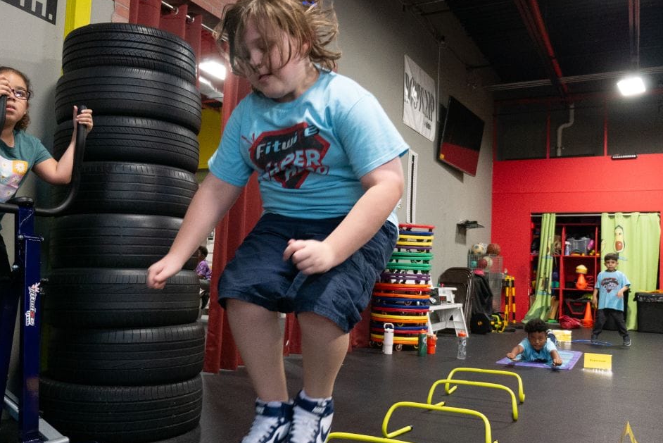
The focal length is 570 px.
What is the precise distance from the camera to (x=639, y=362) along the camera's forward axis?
18.3 feet

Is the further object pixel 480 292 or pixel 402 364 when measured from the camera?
pixel 480 292

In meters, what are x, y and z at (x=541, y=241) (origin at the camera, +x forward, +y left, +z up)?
(10.33, -3.80, -0.36)

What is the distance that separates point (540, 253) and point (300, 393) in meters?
9.71

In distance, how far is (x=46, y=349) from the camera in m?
2.71

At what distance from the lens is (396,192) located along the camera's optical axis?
3.90 feet

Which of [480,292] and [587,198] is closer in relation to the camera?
[480,292]

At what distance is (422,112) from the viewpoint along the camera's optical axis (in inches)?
305

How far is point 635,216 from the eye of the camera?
9.75 m

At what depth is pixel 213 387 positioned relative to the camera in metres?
3.57

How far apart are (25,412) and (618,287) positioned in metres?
7.09

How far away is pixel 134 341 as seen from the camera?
2366 mm

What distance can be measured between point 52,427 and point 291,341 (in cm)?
300

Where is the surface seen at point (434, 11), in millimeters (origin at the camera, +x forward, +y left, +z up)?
(7898, -1404, 2850)

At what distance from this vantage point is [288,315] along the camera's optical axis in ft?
16.6

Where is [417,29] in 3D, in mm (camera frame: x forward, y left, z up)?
(7754, -1145, 2567)

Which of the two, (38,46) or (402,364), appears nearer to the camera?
(38,46)

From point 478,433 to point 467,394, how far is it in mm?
1007

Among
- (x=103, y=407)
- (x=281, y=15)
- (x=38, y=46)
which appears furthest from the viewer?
(x=38, y=46)

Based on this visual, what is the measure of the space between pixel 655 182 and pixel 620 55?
223 centimetres

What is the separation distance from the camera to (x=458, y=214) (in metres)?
9.25

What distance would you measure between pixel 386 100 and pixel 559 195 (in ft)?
17.1

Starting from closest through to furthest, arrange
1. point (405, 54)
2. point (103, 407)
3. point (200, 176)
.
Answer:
point (103, 407)
point (405, 54)
point (200, 176)
